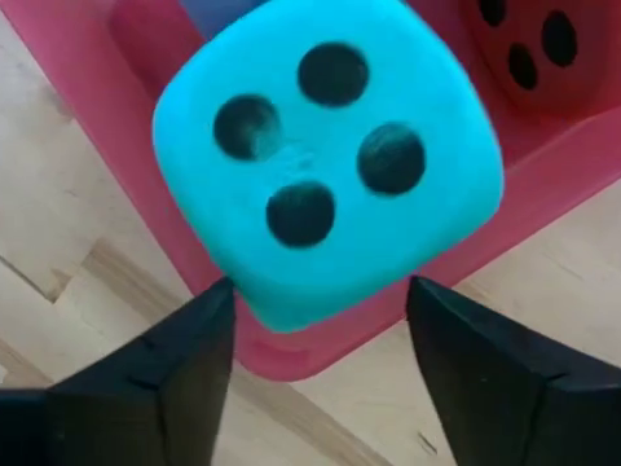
### Using depth, how far is the spot at (511, 408) from the teal die @ (325, 155)? Answer in a sentence.
The direct distance between the spot at (511, 408) and the teal die @ (325, 155) works out to 6.5 cm.

### In this picture, how far from the camera is the spot at (511, 408)? Answer in a sentence.
The spot at (511, 408) has a depth from the camera of 6.7 cm.

### What's farther from the viewpoint: the spot at (458, 282) or the teal die @ (325, 155)? Answer in a sentence.
Between the spot at (458, 282) and the teal die @ (325, 155), the greater distance from the camera belongs to the spot at (458, 282).

